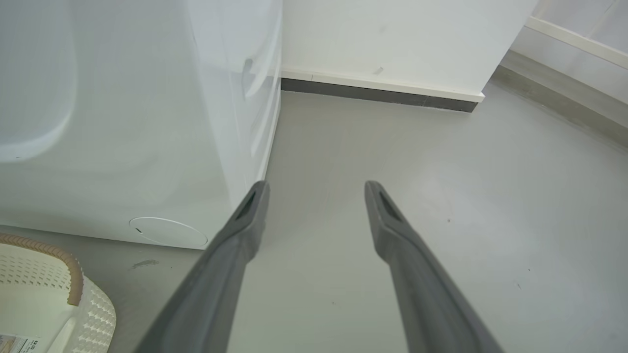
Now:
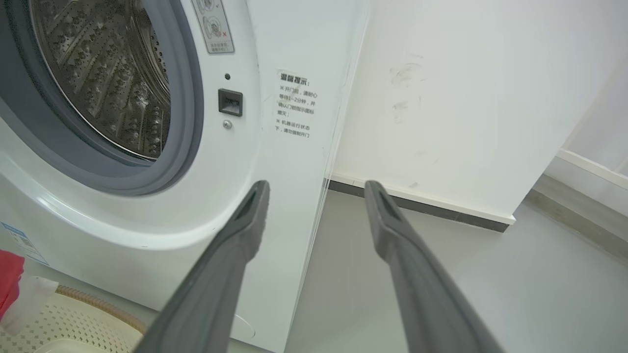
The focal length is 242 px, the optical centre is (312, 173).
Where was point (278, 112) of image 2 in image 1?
out of view
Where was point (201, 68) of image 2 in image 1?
out of view
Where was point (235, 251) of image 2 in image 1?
on the gripper
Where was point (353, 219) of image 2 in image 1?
[314, 118]
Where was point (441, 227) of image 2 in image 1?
[408, 114]
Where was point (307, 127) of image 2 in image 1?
out of view
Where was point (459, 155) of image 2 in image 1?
[426, 23]
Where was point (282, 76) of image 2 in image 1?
out of view
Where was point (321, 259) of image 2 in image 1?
[281, 161]
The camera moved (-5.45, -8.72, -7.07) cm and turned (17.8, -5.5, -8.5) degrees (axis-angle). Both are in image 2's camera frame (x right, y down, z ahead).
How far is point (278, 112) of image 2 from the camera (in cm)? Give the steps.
Same point in image 1: out of view, so can't triangulate
Depth: about 19.8 cm
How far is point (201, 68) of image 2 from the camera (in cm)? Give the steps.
Same point in image 1: out of view, so can't triangulate
Depth: about 21.5 cm
